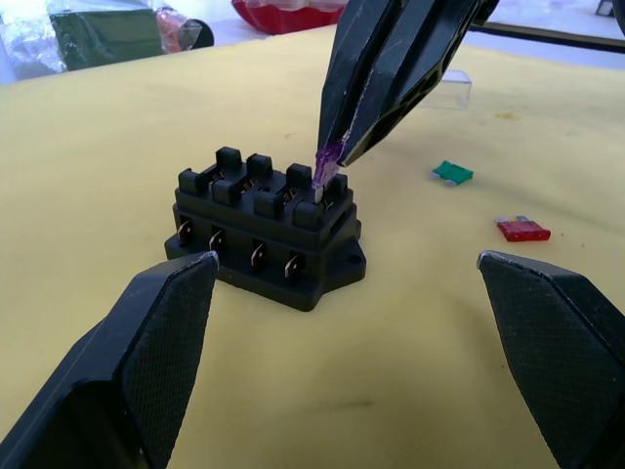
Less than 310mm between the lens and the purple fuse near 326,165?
yes
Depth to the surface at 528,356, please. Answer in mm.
81
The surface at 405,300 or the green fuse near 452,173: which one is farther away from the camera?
green fuse near 452,173
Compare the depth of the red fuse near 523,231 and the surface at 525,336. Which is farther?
red fuse near 523,231
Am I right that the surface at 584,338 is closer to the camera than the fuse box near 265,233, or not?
yes
